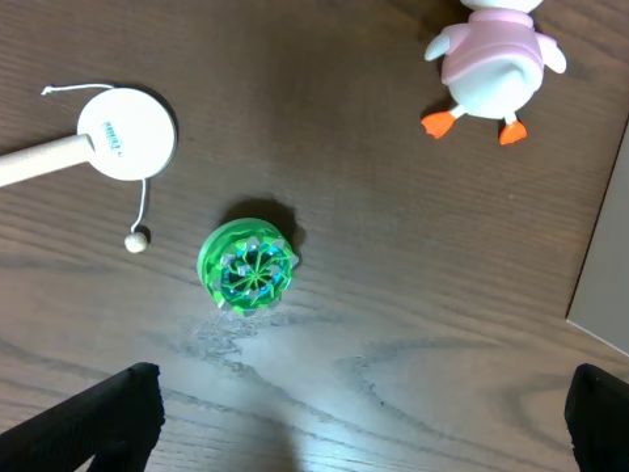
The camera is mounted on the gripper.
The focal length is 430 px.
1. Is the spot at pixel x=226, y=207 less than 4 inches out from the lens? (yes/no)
no
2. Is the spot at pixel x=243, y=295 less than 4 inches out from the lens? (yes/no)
no
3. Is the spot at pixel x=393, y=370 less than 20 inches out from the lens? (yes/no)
yes
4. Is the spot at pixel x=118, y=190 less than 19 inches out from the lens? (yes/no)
yes
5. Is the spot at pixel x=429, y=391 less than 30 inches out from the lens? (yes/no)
yes
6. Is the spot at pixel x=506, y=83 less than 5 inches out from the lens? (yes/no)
no
